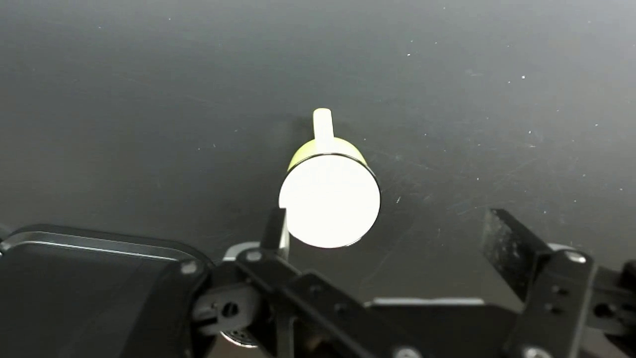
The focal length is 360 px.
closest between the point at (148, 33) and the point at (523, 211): the point at (148, 33)
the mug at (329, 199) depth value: 32.7 cm
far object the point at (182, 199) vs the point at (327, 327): the point at (182, 199)
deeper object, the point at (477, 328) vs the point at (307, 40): the point at (307, 40)
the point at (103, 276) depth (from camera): 41.1 cm
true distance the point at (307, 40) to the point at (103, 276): 34.2 cm
